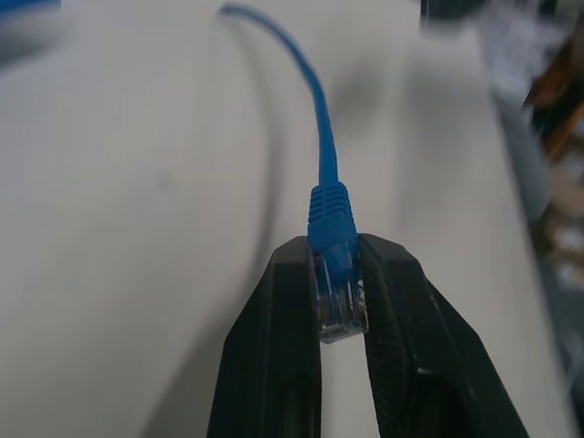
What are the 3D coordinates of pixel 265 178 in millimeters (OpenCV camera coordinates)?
(-12, -19, 188)

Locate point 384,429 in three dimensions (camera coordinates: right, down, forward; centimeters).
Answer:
(1.6, 3.7, 7.2)

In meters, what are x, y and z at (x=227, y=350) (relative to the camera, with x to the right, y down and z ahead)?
(-0.010, 0.021, 0.067)

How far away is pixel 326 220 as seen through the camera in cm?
9.9

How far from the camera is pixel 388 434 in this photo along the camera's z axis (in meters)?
0.07

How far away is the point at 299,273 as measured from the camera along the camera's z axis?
0.08 metres

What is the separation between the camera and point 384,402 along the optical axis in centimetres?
7.2

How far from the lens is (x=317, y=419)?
0.07 m

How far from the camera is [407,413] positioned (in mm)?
63

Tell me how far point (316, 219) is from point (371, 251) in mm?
20

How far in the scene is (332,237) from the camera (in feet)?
0.31

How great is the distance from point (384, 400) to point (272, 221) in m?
0.11

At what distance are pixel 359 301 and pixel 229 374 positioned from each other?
35mm

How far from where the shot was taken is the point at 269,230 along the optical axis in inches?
6.69

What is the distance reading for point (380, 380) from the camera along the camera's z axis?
0.07m
